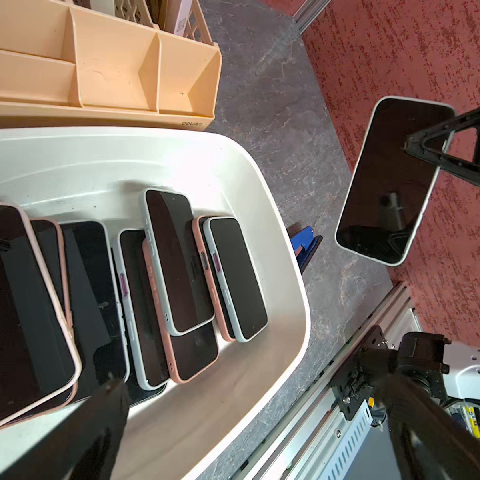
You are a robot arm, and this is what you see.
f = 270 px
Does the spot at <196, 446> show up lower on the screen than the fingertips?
Yep.
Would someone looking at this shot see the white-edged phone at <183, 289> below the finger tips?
Nope.
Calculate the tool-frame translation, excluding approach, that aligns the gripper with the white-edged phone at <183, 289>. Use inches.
Aligning the claw with the white-edged phone at <183, 289> in the tool frame takes 3.1 inches to the left and 3.6 inches down.
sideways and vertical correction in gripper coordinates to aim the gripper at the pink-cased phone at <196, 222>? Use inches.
Aligning the claw with the pink-cased phone at <196, 222> in the gripper's own frame takes 2.9 inches to the left and 1.8 inches down.
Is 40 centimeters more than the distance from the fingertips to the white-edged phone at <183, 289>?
Yep
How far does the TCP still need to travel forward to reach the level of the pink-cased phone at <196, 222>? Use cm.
24.0 centimeters forward.
